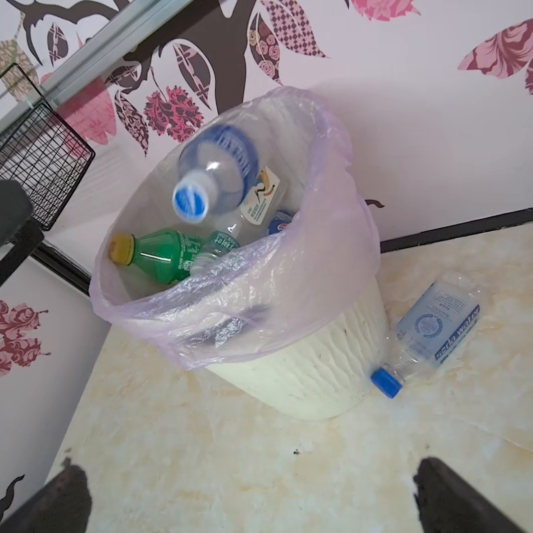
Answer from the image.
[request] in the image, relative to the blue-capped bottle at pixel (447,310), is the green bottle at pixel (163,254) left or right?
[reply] left
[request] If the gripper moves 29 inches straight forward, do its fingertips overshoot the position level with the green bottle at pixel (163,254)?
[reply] Yes
